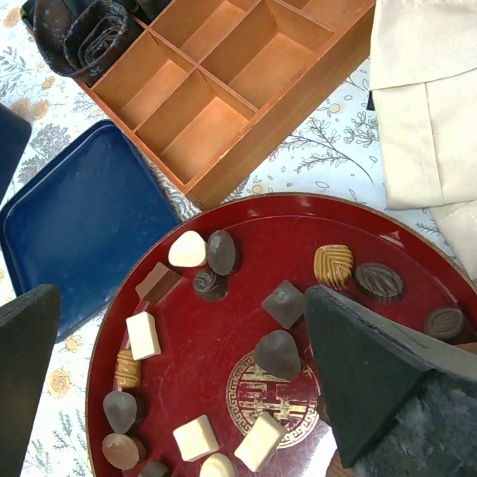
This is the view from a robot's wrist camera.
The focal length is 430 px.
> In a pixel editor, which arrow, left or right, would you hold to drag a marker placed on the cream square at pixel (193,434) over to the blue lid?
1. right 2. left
2.
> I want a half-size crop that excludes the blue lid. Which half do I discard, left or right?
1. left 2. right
1.
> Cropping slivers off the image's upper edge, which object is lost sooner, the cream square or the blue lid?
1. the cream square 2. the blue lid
2.
